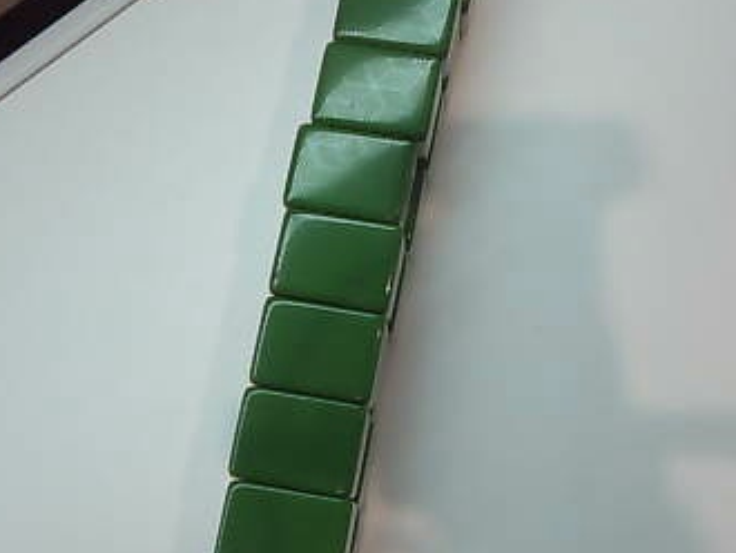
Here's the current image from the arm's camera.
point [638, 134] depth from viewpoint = 41.3 cm
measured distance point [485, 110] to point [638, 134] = 6.3 cm
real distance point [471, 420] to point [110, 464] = 14.3 cm
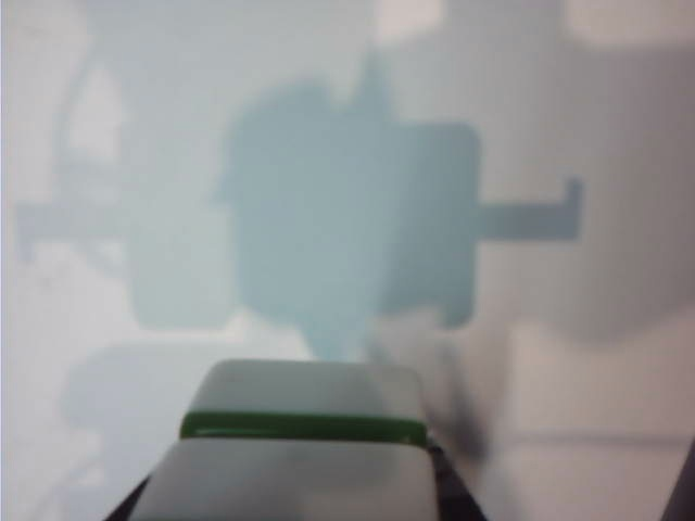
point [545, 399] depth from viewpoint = 18.0 cm
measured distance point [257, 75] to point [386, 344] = 10.1 cm
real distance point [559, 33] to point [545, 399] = 12.5 cm
